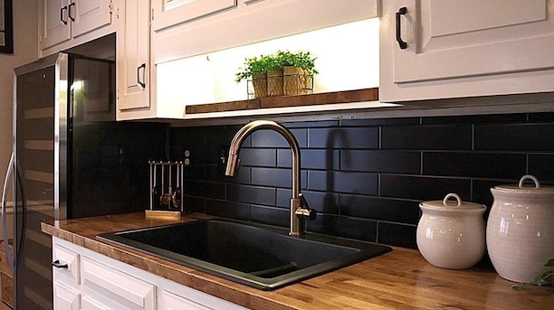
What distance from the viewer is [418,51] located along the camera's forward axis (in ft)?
3.71

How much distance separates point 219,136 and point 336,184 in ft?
2.28

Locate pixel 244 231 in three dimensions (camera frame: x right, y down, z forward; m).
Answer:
(-0.13, 0.31, 1.95)

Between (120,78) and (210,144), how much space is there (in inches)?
19.6

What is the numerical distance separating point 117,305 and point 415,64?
122cm

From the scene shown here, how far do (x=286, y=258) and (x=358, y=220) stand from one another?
0.30 metres

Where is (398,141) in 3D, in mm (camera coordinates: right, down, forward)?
(395, -44, 1566)

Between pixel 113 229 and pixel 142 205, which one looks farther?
pixel 142 205

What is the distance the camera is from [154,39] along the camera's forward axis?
76.7 inches

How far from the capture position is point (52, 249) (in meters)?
2.06

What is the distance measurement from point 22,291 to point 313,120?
1.80 metres

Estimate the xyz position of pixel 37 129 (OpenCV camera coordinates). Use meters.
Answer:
(-1.17, -0.12, 2.35)

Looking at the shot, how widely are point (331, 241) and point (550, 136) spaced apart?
0.72 metres

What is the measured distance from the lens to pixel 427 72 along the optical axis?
111 cm

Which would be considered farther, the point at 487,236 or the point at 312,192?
the point at 312,192

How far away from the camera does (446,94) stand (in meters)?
1.09

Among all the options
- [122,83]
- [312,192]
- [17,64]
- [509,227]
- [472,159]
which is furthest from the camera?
[17,64]

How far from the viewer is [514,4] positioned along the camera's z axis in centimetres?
98

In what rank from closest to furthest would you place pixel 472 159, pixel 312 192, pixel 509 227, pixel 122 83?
pixel 509 227
pixel 472 159
pixel 312 192
pixel 122 83

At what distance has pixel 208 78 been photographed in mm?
2173

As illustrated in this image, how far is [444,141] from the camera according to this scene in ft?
4.79

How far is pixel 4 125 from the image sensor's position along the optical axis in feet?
9.45

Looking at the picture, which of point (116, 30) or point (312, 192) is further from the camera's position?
point (116, 30)
